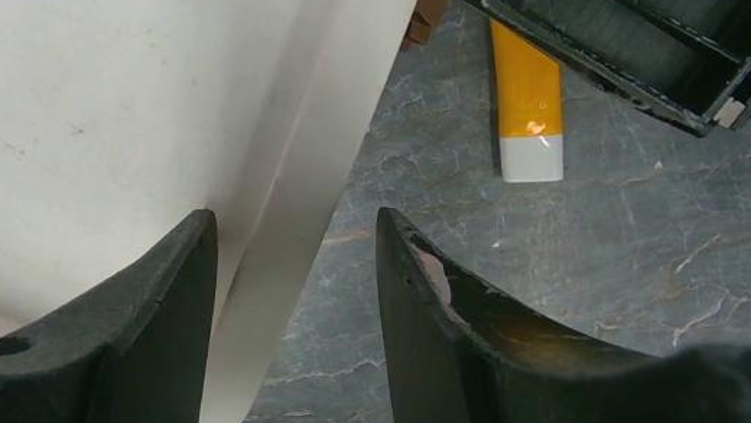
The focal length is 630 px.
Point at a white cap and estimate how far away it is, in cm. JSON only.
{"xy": [533, 155], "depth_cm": 36.0}
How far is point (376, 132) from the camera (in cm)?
38.5
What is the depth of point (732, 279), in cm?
37.4
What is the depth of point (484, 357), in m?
0.065
